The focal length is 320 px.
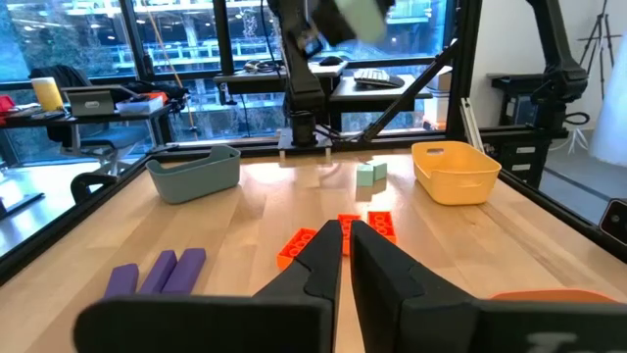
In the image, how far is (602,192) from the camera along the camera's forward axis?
2.294 metres

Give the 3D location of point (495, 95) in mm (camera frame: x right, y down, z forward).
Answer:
(1807, -850, 3181)

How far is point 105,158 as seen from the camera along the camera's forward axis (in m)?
2.763

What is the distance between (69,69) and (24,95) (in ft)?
3.347

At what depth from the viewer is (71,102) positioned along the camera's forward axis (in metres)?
1.784

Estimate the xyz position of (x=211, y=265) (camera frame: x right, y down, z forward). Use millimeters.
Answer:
(-129, 105, 387)

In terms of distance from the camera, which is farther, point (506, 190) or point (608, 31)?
point (608, 31)

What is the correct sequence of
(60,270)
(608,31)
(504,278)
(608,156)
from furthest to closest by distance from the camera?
(608,31) > (608,156) > (60,270) > (504,278)

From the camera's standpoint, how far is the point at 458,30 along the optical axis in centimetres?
67.0

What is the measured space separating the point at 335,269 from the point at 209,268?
0.352 meters

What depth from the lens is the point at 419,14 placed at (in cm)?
325.3

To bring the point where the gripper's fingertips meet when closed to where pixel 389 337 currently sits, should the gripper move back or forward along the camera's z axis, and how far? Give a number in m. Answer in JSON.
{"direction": "back", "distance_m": 0.046}

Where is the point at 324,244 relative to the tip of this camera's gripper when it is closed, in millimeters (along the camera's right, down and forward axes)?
(-8, -2, -27)

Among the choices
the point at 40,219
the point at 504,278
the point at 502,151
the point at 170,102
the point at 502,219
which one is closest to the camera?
the point at 504,278

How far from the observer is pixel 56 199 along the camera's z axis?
2640 millimetres

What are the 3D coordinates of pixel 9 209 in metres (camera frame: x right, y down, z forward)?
(-2.383, 0.230, 2.433)

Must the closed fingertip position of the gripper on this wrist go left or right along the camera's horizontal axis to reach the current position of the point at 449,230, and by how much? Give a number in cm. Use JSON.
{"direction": "right", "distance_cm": 17.2}

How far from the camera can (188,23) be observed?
311.4cm

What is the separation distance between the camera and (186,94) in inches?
93.23

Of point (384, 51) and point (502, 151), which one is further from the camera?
point (384, 51)

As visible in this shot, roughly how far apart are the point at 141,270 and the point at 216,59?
10.728 ft

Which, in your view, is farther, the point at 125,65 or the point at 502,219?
the point at 125,65

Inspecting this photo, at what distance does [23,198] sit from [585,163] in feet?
16.128

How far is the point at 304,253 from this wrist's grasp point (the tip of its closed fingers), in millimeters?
34

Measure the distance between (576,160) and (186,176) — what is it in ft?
11.737

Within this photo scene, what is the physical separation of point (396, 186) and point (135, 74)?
11.459 ft

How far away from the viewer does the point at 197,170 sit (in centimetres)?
53.7
